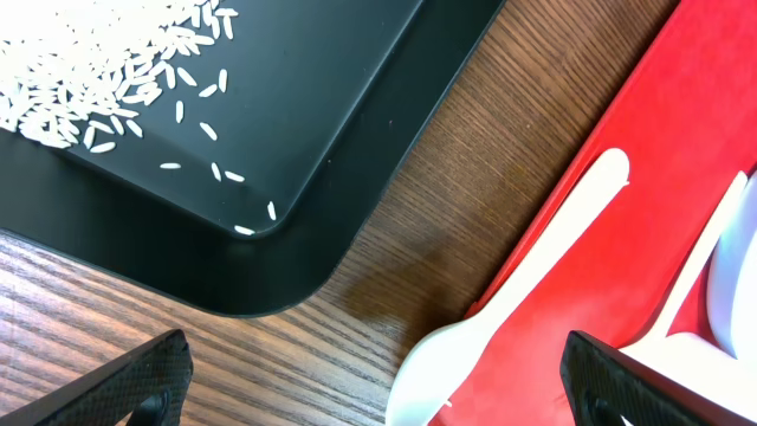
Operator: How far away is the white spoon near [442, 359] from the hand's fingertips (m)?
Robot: 0.063 m.
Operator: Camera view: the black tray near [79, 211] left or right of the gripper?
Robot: Left.
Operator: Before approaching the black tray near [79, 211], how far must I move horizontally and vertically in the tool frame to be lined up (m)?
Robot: Left by 0.081 m, up by 0.027 m.
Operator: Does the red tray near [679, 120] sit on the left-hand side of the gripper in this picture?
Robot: No.
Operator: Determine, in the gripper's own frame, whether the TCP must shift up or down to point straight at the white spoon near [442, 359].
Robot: Down.
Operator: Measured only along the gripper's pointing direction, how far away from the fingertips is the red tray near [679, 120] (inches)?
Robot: 4.7 in.
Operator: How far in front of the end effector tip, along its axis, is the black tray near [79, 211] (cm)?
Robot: 2.3 cm.
